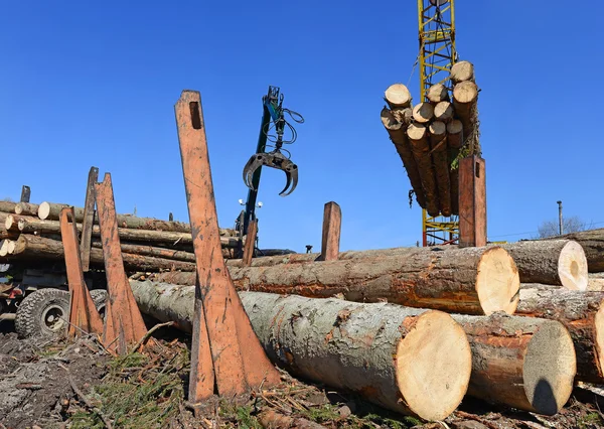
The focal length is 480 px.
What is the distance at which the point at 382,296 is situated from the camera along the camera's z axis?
181 inches

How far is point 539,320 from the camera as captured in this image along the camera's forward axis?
3.43 meters

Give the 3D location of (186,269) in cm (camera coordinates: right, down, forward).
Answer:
(-256, 122, 1076)

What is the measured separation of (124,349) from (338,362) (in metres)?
3.41

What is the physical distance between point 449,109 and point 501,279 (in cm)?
506

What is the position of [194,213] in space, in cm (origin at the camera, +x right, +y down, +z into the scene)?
(-91, 0, 412)

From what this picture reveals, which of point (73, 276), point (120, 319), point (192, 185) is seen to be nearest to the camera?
point (192, 185)

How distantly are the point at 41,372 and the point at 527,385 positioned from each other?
16.4 ft

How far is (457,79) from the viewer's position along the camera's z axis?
825 cm

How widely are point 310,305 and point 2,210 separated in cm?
769

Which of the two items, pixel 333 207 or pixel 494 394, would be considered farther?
pixel 333 207

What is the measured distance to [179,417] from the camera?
365 centimetres

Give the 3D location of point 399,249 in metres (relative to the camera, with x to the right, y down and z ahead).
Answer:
(1.35, 0.48, 6.73)

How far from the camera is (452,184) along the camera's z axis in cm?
1112

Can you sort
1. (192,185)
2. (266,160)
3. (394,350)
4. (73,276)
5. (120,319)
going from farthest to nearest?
1. (266,160)
2. (73,276)
3. (120,319)
4. (192,185)
5. (394,350)

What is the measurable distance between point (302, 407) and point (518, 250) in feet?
9.12

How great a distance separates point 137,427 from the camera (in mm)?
3570

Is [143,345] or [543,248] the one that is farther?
[143,345]

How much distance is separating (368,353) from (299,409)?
71cm

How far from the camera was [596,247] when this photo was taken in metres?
6.20

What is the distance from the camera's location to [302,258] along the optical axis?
788cm

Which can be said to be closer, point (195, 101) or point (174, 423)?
point (174, 423)

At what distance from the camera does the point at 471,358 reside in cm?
337
